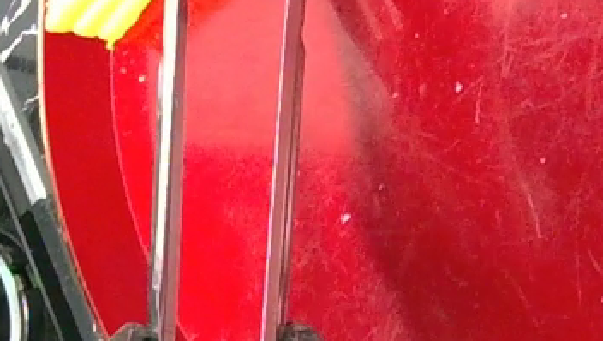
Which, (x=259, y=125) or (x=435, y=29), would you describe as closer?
(x=435, y=29)

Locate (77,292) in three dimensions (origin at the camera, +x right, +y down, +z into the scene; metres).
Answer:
(-0.088, 0.048, 0.284)

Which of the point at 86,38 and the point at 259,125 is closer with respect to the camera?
the point at 259,125

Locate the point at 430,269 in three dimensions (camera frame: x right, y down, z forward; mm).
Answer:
(34, 27, 197)

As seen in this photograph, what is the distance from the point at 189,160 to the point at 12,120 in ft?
0.341

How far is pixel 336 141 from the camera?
215 mm

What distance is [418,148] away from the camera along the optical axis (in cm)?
20.0

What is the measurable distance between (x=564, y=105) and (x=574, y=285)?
42 mm

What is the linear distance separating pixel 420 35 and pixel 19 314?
183 mm

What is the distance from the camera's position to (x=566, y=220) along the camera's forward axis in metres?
0.179

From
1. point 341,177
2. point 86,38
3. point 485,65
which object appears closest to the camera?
point 485,65

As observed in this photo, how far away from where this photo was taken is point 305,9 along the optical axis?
0.222 meters

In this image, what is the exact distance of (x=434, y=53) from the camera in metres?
0.199

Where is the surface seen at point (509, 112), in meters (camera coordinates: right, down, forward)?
(0.051, -0.014, 0.188)

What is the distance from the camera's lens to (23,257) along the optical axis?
0.950 feet

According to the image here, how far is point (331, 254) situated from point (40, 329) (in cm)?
13.7

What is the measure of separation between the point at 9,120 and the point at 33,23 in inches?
1.65

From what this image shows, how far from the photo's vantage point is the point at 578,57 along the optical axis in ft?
0.588

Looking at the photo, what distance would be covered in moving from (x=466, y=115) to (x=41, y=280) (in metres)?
0.180

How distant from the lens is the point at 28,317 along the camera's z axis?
0.281 m

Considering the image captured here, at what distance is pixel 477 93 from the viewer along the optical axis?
192 mm

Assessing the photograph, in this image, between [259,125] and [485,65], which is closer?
[485,65]

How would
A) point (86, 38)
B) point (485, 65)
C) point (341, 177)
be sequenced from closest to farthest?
point (485, 65), point (341, 177), point (86, 38)
